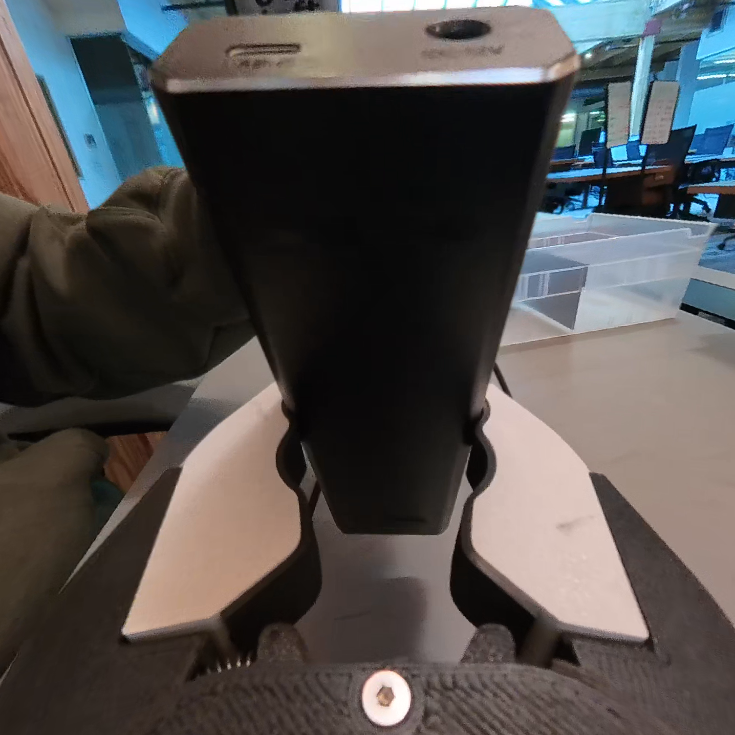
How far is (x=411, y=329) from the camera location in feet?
0.26

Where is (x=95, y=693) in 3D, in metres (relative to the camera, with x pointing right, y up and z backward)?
(-0.035, -0.043, -0.051)

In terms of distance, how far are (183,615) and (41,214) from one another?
0.34 m

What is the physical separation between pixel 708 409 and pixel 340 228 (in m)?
0.36

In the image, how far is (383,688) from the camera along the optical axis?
4.8cm

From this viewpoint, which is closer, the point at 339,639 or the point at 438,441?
the point at 438,441

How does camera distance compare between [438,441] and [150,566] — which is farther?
[438,441]

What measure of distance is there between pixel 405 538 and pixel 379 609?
0.05 meters

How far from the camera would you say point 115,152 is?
5.26 meters

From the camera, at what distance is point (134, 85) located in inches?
203.18

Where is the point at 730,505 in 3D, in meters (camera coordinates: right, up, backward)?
(0.203, -0.078, -0.212)

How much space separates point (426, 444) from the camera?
4.30 inches

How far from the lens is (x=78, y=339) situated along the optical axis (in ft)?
0.98

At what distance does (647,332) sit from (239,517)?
508 millimetres

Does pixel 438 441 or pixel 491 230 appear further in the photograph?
pixel 438 441

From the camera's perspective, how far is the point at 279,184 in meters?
0.06

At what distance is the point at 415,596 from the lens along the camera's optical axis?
0.19 meters

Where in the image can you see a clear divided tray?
(602,264)
